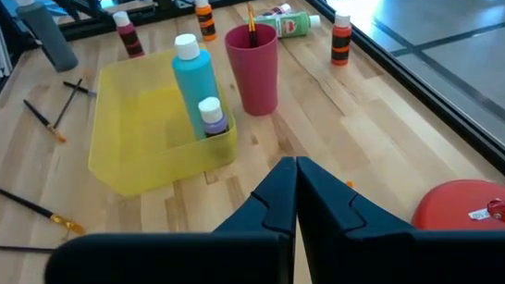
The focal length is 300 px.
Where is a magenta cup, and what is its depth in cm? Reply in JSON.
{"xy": [253, 61], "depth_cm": 41.3}
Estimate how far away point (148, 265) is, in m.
0.035
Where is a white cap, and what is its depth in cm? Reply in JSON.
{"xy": [209, 105], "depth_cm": 36.3}
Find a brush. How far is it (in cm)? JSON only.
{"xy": [43, 118], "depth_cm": 52.3}
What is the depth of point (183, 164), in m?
0.387
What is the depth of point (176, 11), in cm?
79.5
